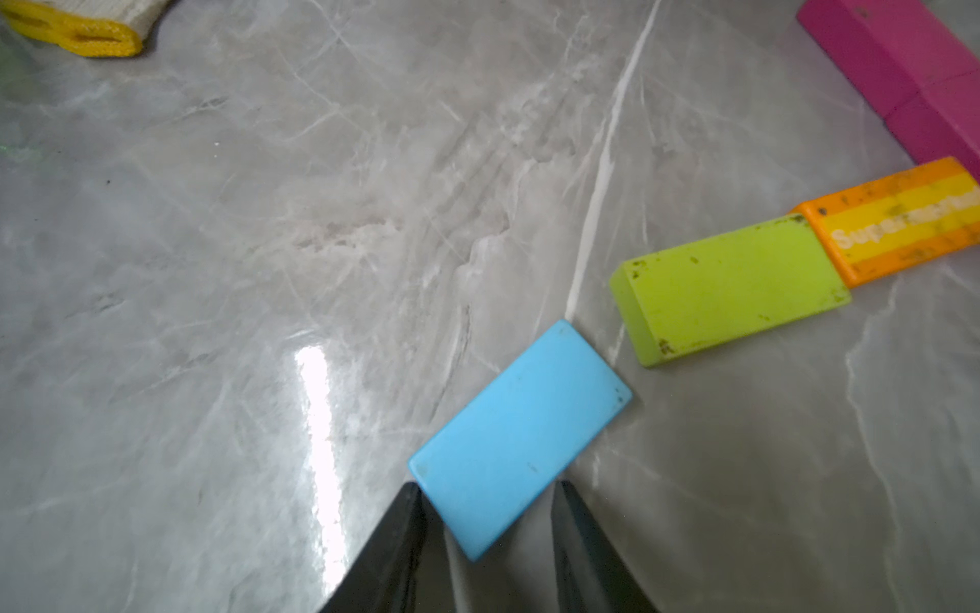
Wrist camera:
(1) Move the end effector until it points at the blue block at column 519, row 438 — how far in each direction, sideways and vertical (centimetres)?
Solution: right by 0.8 / up by 1.6
